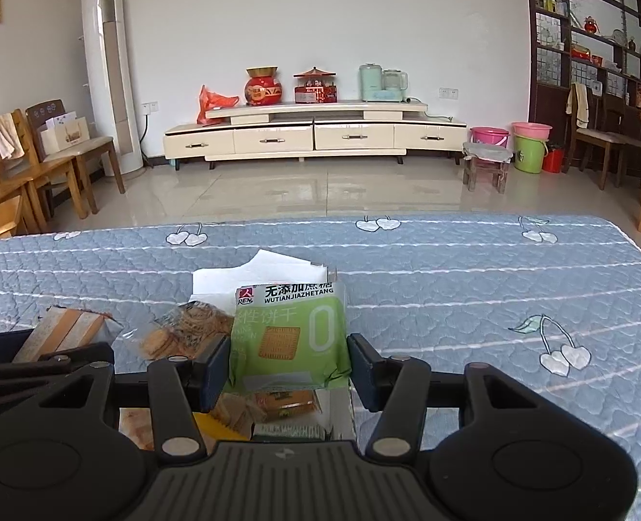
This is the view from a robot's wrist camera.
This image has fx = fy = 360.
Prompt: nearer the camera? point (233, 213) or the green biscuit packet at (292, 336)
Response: the green biscuit packet at (292, 336)

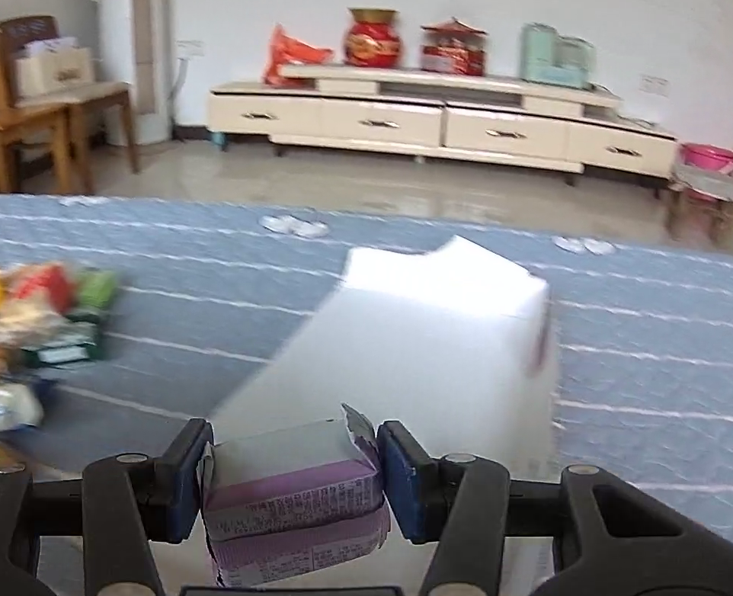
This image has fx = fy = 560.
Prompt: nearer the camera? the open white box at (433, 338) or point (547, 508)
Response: point (547, 508)

